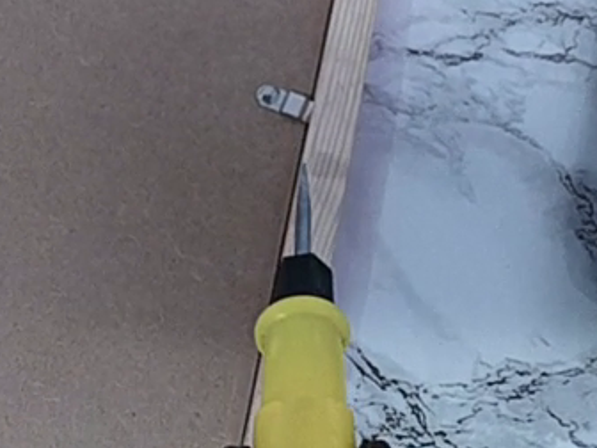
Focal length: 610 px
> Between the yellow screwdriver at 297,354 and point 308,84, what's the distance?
approximately 116 millimeters
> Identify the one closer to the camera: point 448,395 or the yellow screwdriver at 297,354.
the yellow screwdriver at 297,354
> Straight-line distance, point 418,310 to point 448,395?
approximately 32 millimeters
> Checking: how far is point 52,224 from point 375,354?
approximately 113 millimeters
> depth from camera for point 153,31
approximately 198 millimeters
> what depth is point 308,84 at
approximately 202 millimeters
